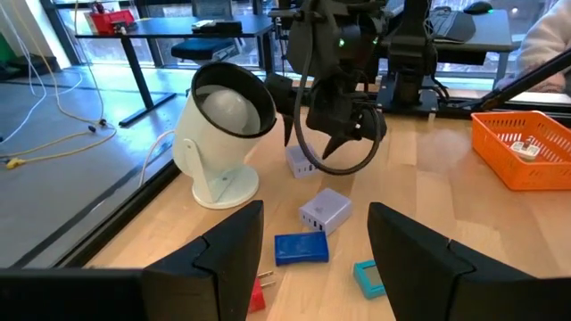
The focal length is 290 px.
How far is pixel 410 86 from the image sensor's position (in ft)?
1.950

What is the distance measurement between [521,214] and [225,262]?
44.8 centimetres

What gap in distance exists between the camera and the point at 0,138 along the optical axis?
8.399ft

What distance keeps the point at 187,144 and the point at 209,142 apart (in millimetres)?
31

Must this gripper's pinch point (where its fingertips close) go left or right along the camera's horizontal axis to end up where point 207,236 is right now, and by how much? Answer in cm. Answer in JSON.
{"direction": "left", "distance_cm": 3.1}

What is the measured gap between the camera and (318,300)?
0.297m

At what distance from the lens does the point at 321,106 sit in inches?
13.97

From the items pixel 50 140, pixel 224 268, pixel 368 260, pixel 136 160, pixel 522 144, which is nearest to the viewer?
pixel 224 268

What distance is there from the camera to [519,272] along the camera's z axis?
59 mm

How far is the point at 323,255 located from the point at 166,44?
3.922m

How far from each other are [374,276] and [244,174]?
25.3 cm

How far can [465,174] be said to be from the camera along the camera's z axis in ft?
1.472

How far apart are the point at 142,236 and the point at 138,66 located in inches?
108.07

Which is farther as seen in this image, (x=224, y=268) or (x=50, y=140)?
(x=50, y=140)

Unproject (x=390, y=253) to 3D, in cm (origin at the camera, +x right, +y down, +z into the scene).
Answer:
(3.1, 2.7, 8.7)

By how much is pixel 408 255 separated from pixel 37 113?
395.4cm

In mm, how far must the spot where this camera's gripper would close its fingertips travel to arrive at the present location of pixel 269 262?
253

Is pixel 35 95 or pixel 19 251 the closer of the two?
pixel 19 251

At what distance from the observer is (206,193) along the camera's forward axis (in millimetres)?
411

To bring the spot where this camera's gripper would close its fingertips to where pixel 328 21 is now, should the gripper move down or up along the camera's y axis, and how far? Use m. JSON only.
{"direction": "up", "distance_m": 0.160}

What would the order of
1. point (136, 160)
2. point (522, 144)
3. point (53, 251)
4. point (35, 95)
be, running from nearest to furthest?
point (522, 144), point (53, 251), point (136, 160), point (35, 95)

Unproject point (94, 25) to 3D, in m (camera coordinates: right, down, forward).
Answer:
(-1.499, -1.066, 2.208)

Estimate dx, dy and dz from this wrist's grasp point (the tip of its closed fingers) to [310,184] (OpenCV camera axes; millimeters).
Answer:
(24, 14, 347)

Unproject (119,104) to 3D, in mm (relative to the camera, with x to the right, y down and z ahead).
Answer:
(-1790, -621, 3037)

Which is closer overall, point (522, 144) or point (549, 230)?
point (549, 230)

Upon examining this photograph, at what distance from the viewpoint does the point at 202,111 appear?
0.325 metres

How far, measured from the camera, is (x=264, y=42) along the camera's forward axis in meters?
2.165
